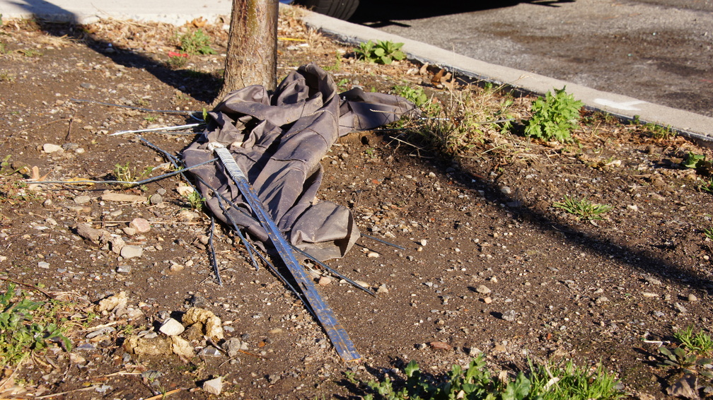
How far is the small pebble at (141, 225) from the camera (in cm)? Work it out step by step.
Edges: (129, 226), (150, 226)
Actual span ~ 10.9 cm
Span in pixels = 150 - 129 = 21 px
Focal length ~ 560 px
Depth = focal length * actual span / span in pixels = 560 * 10.9 / 21 = 290.7 cm
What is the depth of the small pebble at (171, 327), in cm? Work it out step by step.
Edges: (164, 321), (181, 332)
Actual span ~ 8.4 cm
Span in pixels = sqrt((181 - 164)**2 + (332 - 321)**2) = 20 px
Depth = focal length * actual span / span in pixels = 560 * 8.4 / 20 = 235.2 cm
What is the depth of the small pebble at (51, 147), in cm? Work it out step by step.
Edges: (43, 149), (63, 149)
Actual span ~ 13.1 cm
Span in pixels = 63 - 43 = 20 px
Depth = focal length * actual span / span in pixels = 560 * 13.1 / 20 = 366.8 cm
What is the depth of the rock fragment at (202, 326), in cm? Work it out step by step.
Edges: (182, 324), (221, 324)
Actual span ~ 15.7 cm
Span in pixels = 221 - 182 = 39 px
Depth = focal length * actual span / span in pixels = 560 * 15.7 / 39 = 225.4 cm
